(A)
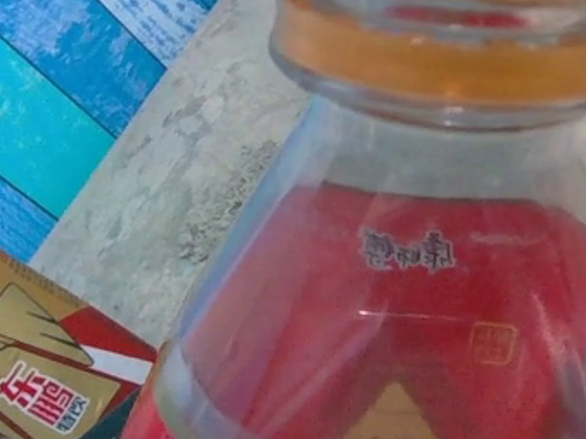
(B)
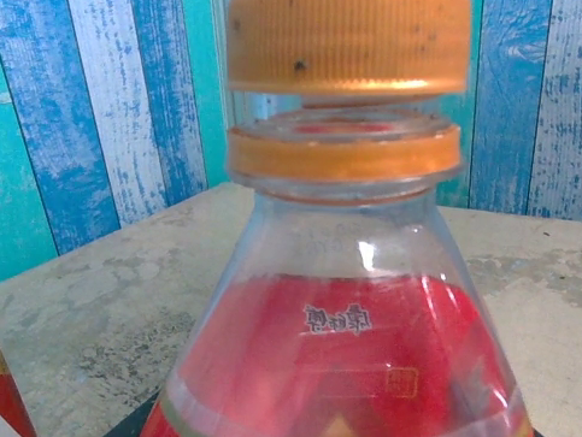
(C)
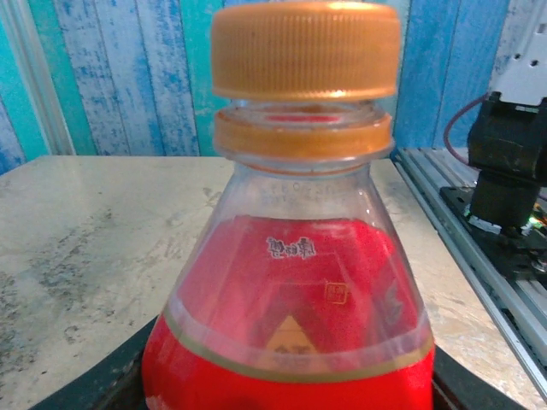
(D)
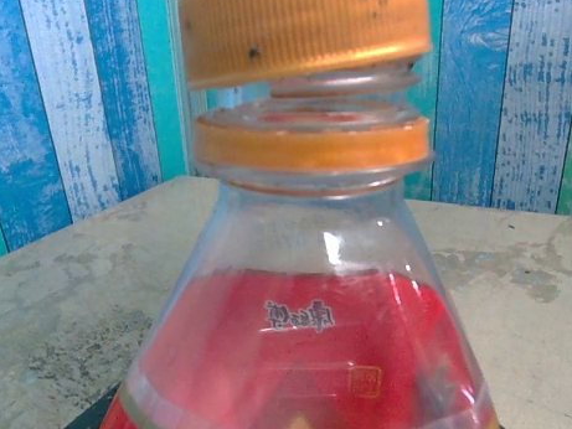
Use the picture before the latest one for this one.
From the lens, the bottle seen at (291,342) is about 0.053 m away.
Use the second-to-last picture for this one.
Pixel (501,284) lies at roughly 0.319 m from the camera.
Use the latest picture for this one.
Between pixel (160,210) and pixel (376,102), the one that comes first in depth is pixel (376,102).
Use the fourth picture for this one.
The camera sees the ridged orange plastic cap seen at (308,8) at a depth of 0.066 m.
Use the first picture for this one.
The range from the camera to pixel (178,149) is 0.535 m.
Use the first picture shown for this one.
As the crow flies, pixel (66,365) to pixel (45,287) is 0.034 m.
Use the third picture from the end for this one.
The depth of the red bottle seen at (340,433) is 0.062 m.
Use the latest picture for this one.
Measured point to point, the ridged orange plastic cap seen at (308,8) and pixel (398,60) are 0.015 m apart.
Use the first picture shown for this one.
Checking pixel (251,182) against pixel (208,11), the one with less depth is pixel (251,182).
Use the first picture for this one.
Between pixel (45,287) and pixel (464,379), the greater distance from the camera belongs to pixel (45,287).
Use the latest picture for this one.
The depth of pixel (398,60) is 0.071 m.
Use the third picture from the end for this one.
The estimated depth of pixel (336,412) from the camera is 0.064 m.
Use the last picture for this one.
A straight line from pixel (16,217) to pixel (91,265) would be 0.141 m long.
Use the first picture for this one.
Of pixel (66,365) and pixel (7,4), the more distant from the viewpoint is pixel (7,4).
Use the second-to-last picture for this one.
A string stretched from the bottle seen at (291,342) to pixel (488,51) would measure 0.719 m.
